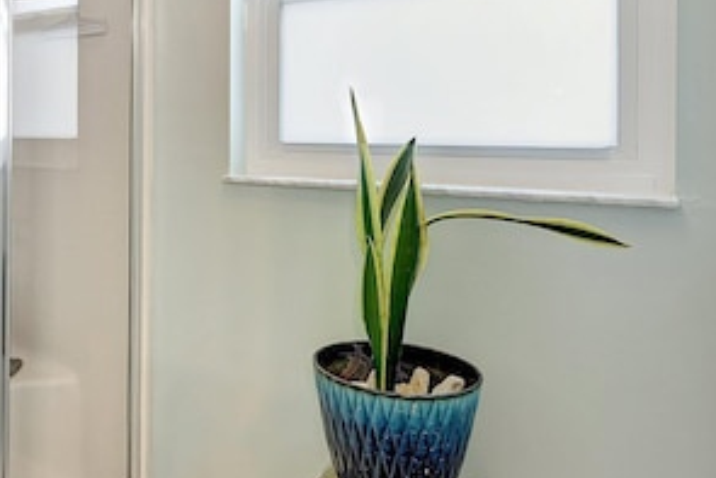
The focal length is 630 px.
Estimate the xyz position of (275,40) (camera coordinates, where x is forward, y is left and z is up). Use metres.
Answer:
(1.50, 0.20, 0.49)

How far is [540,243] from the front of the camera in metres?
1.32

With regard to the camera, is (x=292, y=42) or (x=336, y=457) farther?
(x=292, y=42)

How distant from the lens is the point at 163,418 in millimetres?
1722

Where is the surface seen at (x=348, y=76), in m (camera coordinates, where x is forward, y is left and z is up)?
(1.46, 0.03, 0.38)

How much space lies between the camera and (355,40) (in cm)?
144

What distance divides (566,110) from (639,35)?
175 mm

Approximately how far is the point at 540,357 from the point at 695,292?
0.92ft

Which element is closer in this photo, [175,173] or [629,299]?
[629,299]

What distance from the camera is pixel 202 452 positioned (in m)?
1.68

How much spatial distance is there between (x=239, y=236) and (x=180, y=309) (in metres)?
0.28

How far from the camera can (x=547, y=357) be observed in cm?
134

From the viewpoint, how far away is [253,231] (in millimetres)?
1543

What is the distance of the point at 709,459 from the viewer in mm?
1264

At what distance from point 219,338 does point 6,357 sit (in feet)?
1.69

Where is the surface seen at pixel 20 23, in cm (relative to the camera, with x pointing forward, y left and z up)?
(131, 79, 50)

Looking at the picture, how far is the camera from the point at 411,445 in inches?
43.5

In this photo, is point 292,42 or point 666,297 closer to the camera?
point 666,297

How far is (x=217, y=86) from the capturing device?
1.54 metres

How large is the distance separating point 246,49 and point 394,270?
73 centimetres

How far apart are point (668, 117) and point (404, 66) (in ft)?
1.61
